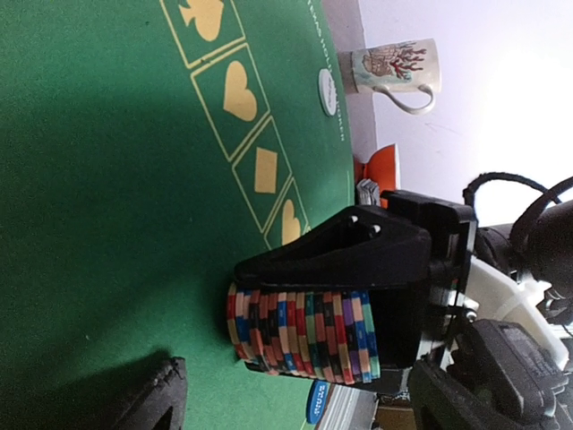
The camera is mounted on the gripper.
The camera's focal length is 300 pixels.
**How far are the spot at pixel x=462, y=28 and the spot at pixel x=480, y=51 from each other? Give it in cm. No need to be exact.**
7 centimetres

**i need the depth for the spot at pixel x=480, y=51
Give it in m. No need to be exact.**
The camera is 0.57 metres from the spot at pixel x=480, y=51.

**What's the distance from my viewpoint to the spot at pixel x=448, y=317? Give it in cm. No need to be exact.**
Roughly 12 centimetres.

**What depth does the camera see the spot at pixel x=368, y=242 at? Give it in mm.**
Roughly 115 millimetres from the viewpoint.

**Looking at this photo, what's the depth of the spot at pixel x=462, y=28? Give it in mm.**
Roughly 565 millimetres from the viewpoint.

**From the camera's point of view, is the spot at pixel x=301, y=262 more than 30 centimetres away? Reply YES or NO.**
NO

